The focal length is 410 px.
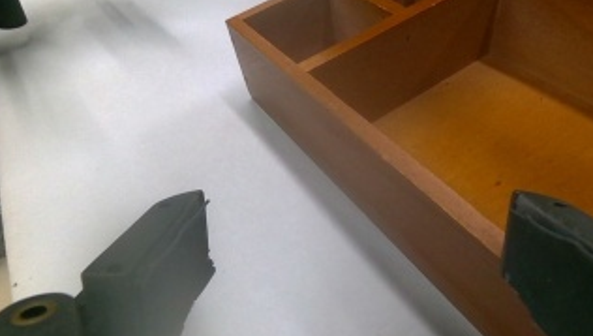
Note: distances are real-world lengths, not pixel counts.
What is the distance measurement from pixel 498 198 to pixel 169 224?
0.474 ft

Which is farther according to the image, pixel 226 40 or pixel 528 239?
pixel 226 40

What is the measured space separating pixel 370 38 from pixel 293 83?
0.040 metres

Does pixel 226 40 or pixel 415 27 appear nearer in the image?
pixel 415 27

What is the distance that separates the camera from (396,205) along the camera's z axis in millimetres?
142

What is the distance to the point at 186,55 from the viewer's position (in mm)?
299

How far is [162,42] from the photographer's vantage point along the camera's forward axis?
12.50 inches

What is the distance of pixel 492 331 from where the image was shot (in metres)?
0.126

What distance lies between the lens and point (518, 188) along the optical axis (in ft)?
0.554

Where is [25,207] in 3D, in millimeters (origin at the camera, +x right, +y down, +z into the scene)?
(-145, 21, 224)

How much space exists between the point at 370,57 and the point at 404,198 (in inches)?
3.12

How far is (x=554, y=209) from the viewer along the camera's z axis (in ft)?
0.247

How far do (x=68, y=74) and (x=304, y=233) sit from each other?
0.238 meters

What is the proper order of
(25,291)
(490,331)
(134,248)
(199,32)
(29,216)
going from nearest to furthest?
(134,248) → (490,331) → (25,291) → (29,216) → (199,32)

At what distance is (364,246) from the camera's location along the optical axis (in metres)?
0.168

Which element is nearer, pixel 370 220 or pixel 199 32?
pixel 370 220

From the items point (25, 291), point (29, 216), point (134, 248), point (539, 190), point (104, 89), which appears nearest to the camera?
point (134, 248)

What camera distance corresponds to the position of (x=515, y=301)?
0.105 m

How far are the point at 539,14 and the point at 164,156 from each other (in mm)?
205

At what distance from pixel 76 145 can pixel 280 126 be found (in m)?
0.127

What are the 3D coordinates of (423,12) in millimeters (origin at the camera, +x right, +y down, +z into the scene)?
(58, -71, 186)

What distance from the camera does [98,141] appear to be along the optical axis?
0.251m

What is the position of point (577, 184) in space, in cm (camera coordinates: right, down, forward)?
(11.8, 0.7, 16.4)
